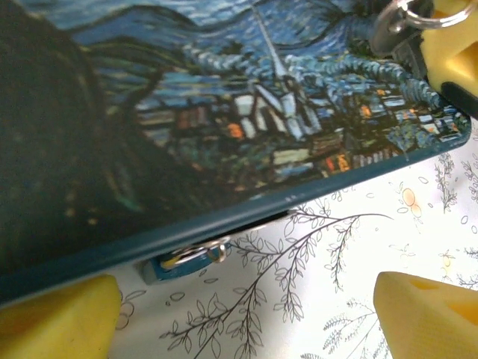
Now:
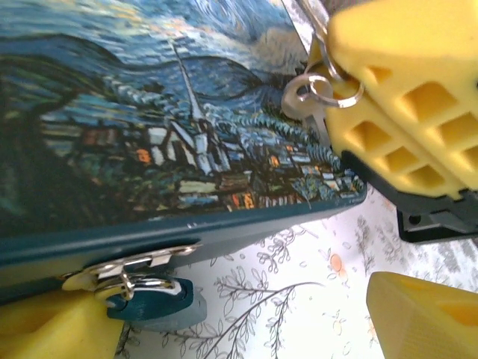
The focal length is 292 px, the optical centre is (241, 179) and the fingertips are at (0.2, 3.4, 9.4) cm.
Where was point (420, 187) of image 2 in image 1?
out of view
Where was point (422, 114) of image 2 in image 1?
out of view
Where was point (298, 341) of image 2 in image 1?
[360, 267]
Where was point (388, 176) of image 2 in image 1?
out of view
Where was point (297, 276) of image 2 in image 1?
[363, 206]
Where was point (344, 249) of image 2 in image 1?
[420, 184]
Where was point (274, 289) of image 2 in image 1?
[337, 217]
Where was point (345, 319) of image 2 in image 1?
[414, 254]
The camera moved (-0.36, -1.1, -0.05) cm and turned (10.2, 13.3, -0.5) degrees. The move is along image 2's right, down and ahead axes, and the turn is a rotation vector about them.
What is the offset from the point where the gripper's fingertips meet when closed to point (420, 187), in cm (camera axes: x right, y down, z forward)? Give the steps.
In image 1: out of view, so can't triangulate
Estimated depth: about 9.5 cm
Right of the camera = (x - centre x) * depth / focal length = (420 - 241) * 9.5 / 292 = 5.8 cm
Down from the camera = (y - centre y) * depth / focal length = (187 - 179) * 9.5 / 292 = 0.3 cm
Offset = (right, down, depth) - fingertips = (5.8, 0.3, 9.5) - (0.2, 3.4, 9.4) = (5.6, -3.1, 0.1) cm
Between the fingers? no
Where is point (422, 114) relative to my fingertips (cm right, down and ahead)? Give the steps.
In image 1: out of view, so can't triangulate
Estimated depth: about 7.6 cm
Right of the camera = (x - centre x) * depth / focal length = (422 - 241) * 7.6 / 292 = 4.7 cm
Down from the camera = (y - centre y) * depth / focal length = (114 - 179) * 7.6 / 292 = -1.7 cm
Offset = (right, down, depth) - fingertips = (4.7, -1.7, 7.6) - (0.2, 3.4, 9.4) = (4.5, -5.1, -1.8) cm
Between the fingers? no
